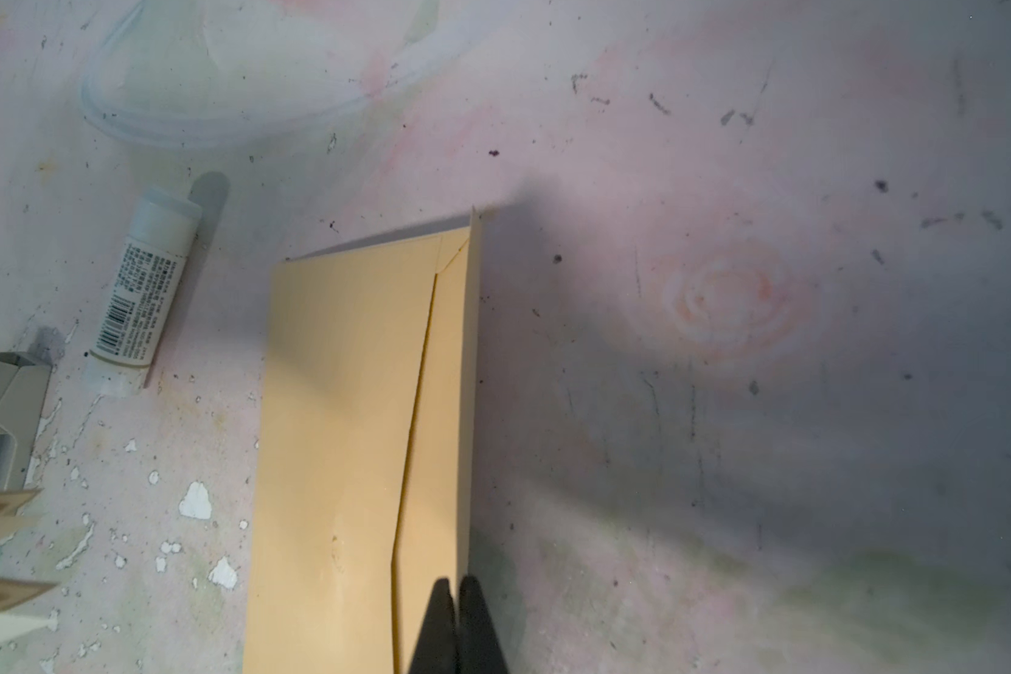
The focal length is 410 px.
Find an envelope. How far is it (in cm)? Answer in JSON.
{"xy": [366, 424], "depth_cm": 16.3}
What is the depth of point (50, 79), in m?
0.267
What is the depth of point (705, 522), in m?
0.132
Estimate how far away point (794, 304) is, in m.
0.129
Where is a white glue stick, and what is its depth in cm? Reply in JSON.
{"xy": [163, 226], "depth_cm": 19.4}
